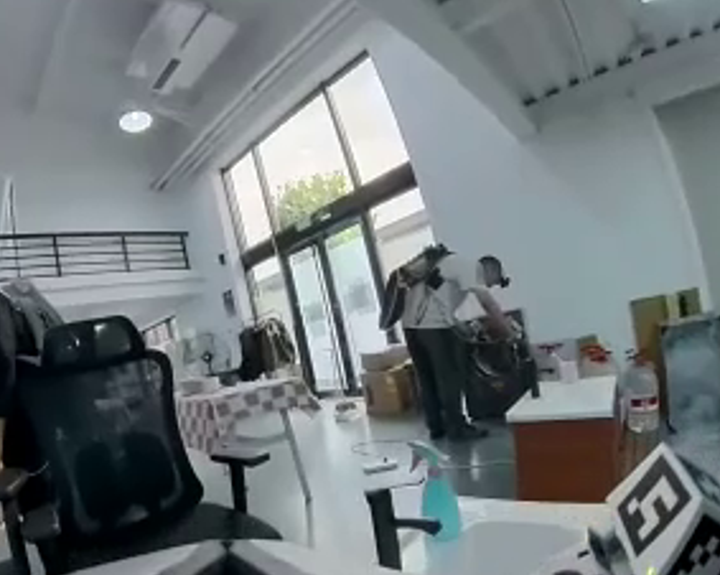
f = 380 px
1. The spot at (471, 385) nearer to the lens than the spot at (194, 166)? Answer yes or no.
yes
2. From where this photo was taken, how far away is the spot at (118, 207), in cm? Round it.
Roughly 587 cm from the viewpoint.
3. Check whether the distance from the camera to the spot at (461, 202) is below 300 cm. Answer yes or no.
no
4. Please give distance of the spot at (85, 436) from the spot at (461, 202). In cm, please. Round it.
About 419 cm, straight-line.
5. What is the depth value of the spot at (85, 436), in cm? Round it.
Around 88 cm.
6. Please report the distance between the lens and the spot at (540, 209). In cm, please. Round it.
Looks like 395 cm.
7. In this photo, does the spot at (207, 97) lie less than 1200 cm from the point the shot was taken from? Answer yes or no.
yes
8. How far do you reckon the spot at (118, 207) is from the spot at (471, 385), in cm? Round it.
Looks like 612 cm.
